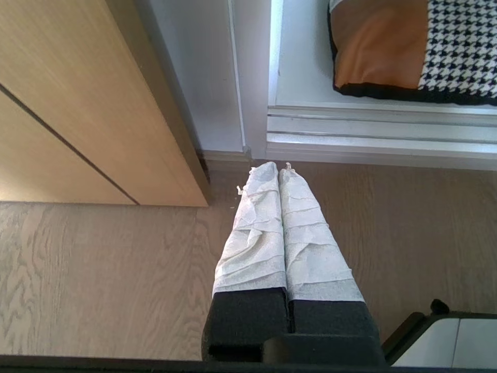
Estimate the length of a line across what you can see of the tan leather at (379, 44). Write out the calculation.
True size ≈ 17.2 cm
Opposite edges: (335, 44), (426, 44)
Apparent size = 426 − 335 = 91 px
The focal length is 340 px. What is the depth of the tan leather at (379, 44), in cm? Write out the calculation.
Depth = focal length × true size / apparent size = 340 × 17.2 / 91 = 64.3 cm
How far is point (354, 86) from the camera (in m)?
0.690
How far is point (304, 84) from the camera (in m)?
0.784
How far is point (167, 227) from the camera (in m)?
0.744
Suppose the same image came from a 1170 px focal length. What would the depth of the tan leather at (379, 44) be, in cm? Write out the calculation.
Depth = focal length × true size / apparent size = 1170 × 17.2 / 91 = 221.1 cm
